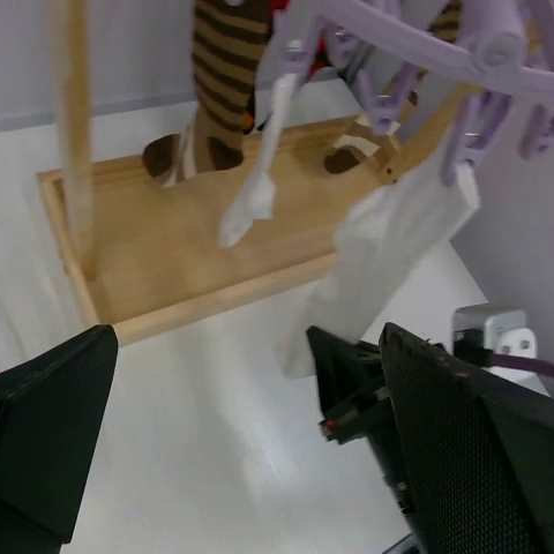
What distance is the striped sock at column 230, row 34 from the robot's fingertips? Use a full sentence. The gap from the gripper tips to the striped sock at column 230, row 34 is around 13.4 inches.
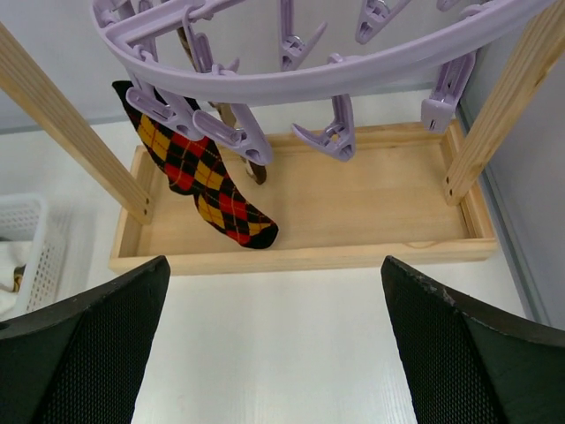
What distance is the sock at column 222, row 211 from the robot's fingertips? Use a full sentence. The gap from the gripper tips to the sock at column 222, row 211 is around 11.9 inches.
